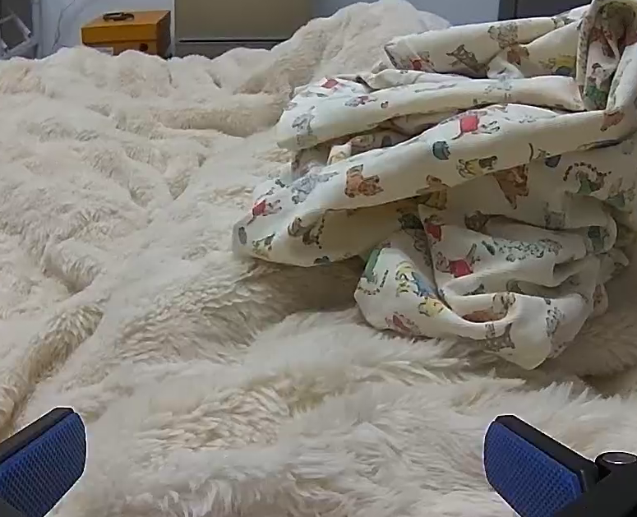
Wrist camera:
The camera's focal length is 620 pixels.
Can you tell if the spot at pixel (523, 99) is closer to the camera than the spot at pixel (521, 385)? True or false?
Answer: False
how far is the spot at pixel (96, 338) from the spot at pixel (143, 128) in real life
Answer: 553 mm
Is the separation between the spot at pixel (438, 373) and the camera under 130 mm? True or false?
Answer: False
In this picture, how far from the camera is the spot at pixel (143, 128)?
Answer: 791 mm
Measure the straight-line distance from the spot at pixel (521, 385) to the spot at pixel (523, 99).
Answer: 130 mm
Is the spot at pixel (237, 138) nearer to the camera than the spot at pixel (96, 338), or the other way round?
Answer: The spot at pixel (96, 338)
